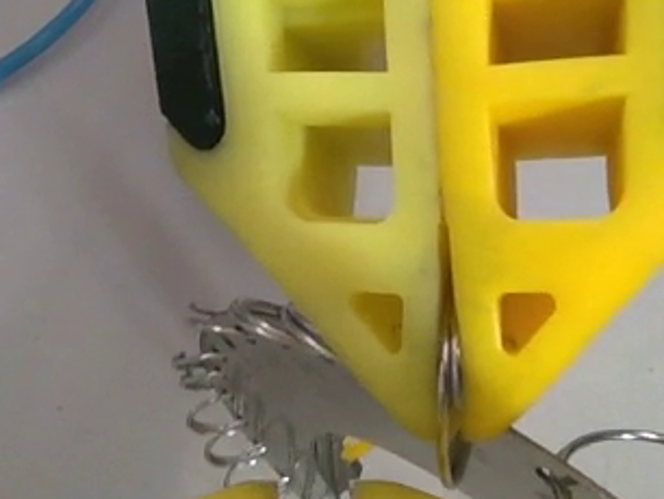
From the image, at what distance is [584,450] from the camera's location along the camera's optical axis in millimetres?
240

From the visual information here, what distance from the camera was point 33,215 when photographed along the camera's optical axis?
347 mm

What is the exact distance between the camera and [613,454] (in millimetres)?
238

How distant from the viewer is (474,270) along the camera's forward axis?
2.90 inches

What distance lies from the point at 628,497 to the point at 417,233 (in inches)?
7.24

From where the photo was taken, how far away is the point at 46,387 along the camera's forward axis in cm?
29.7

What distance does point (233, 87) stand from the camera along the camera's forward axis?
0.07 meters

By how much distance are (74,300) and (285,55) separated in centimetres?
26.1

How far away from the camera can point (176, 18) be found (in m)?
0.07

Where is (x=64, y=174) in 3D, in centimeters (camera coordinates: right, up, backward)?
(-11.3, 3.2, -35.6)

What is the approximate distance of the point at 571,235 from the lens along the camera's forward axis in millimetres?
71

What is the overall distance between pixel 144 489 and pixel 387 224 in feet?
0.71

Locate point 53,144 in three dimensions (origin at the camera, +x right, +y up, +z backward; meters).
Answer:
(-0.122, 0.046, -0.368)

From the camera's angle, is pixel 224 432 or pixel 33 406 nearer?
pixel 224 432

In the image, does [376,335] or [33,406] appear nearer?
[376,335]

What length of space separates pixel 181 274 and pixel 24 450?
80 mm

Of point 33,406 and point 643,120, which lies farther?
point 33,406

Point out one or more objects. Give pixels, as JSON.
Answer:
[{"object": "keyring", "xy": [322, 395]}, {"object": "small split ring", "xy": [448, 389]}]
